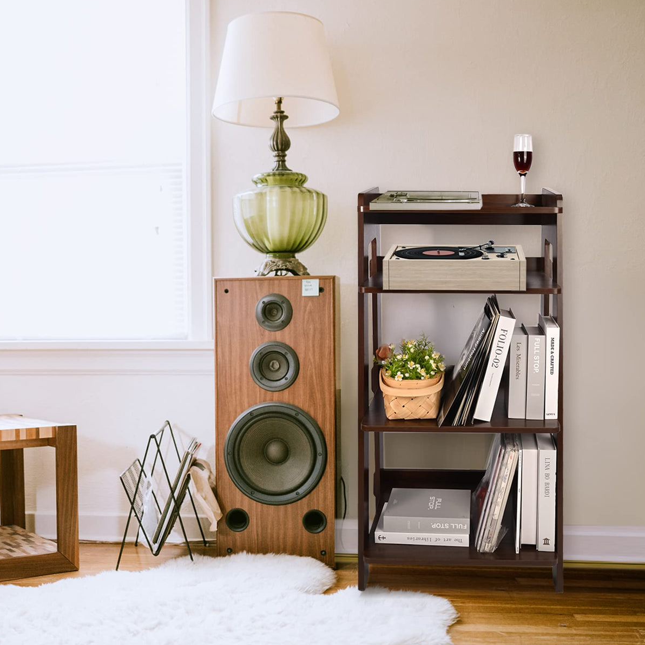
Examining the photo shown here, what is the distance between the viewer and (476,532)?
1994 millimetres

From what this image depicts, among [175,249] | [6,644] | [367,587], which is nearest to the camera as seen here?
[6,644]

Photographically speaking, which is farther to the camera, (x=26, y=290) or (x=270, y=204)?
(x=26, y=290)

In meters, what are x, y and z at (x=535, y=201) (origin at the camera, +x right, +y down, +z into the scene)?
(0.69, -0.39, 2.21)

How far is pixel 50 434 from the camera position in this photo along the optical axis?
2174mm

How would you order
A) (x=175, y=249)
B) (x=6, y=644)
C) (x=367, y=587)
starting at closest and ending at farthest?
(x=6, y=644) < (x=367, y=587) < (x=175, y=249)

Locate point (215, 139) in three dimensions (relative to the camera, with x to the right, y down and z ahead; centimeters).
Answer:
(-38, -64, 239)

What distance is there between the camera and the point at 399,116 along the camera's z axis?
7.55 feet

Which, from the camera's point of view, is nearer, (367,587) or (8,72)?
(367,587)

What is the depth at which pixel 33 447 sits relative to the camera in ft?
7.45

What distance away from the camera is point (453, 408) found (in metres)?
1.96

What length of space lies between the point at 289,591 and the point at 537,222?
136 centimetres

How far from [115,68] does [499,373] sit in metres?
1.73

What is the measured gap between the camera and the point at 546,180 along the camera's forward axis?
2.25m

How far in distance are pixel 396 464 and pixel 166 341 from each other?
916 millimetres

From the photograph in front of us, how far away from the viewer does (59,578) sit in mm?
2127

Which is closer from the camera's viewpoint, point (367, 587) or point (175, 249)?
point (367, 587)

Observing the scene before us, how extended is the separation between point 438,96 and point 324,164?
1.45 ft

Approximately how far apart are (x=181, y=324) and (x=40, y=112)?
941 mm

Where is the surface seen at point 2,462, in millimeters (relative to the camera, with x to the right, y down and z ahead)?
(-1147, 503, 2439)

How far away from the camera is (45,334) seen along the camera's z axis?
2.56 metres

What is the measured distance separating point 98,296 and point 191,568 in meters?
1.05

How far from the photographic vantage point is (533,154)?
225 cm
